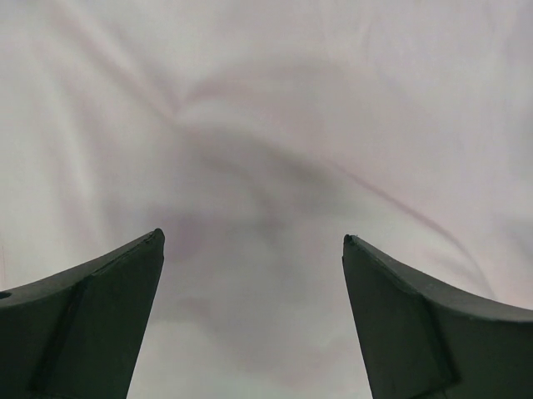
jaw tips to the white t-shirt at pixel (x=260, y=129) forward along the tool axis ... 0.097 m
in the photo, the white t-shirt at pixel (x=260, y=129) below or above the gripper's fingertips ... above
